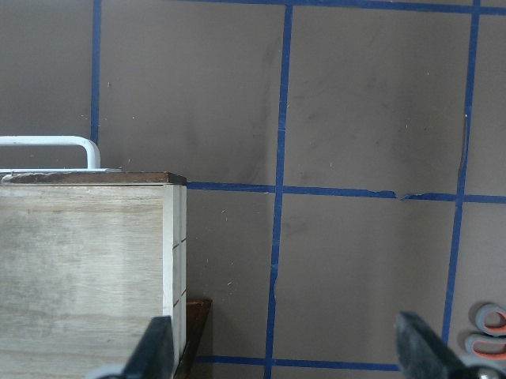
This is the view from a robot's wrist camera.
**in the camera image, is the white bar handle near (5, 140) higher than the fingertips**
yes

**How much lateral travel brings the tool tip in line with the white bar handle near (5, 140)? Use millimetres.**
left by 251

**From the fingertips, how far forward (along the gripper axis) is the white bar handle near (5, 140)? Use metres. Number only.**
0.196

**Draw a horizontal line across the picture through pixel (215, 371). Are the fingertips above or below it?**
above

